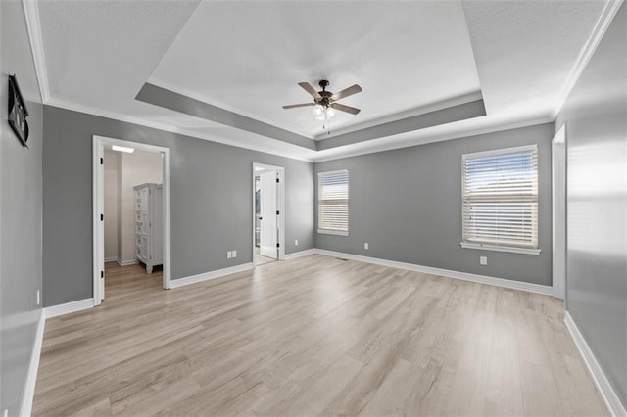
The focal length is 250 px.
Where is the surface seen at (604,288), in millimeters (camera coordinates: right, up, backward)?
(2028, -555, -1727)

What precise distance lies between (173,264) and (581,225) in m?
4.87

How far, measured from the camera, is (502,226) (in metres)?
3.90

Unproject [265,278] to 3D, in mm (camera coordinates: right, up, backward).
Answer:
(-836, -1233, -4367)

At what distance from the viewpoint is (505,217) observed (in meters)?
3.86

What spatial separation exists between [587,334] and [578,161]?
1.49 meters

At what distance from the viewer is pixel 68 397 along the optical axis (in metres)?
1.66

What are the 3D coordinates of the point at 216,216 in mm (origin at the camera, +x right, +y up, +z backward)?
(-1749, -149, -4453)

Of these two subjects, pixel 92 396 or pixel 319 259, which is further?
pixel 319 259

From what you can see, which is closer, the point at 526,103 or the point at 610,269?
the point at 610,269

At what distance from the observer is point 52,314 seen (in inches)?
112

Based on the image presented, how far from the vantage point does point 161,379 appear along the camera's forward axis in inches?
72.3

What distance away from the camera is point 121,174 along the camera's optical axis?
5.37 m

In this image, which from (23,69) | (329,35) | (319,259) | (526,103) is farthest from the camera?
(319,259)

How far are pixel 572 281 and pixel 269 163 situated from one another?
487 centimetres

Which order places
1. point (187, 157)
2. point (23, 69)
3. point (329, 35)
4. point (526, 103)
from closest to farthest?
point (23, 69) → point (329, 35) → point (526, 103) → point (187, 157)

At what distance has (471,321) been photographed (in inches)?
107

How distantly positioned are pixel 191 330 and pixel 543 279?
466 centimetres

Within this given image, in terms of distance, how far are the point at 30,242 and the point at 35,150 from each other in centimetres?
88

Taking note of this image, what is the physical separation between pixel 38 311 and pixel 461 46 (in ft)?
15.8

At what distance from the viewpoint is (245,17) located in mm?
2004

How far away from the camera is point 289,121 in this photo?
4.46 meters

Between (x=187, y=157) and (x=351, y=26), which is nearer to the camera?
(x=351, y=26)
